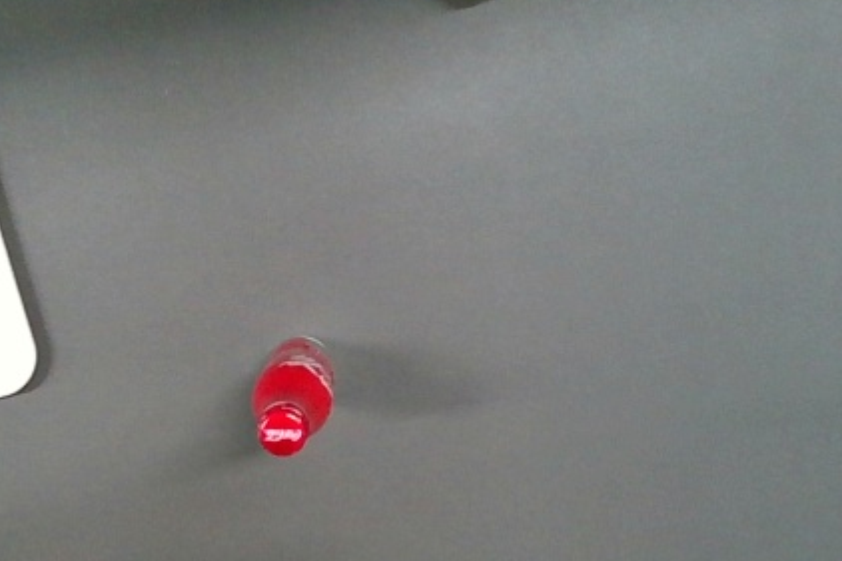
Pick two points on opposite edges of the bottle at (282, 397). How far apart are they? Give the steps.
Real size ≈ 5.0 cm
Edge pixels: (252, 397), (332, 397)
Size in the image = 332 - 252 = 80 px
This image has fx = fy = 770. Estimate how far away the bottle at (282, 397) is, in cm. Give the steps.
Distance from the camera = focal length × real size / size in the image = 770 × 5.0 / 80 = 48.1 cm
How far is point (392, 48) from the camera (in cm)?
55.1
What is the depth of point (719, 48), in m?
0.549
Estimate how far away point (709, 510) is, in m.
0.625
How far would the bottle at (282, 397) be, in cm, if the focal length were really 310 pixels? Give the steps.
Distance from the camera = focal length × real size / size in the image = 310 × 5.0 / 80 = 19.4 cm
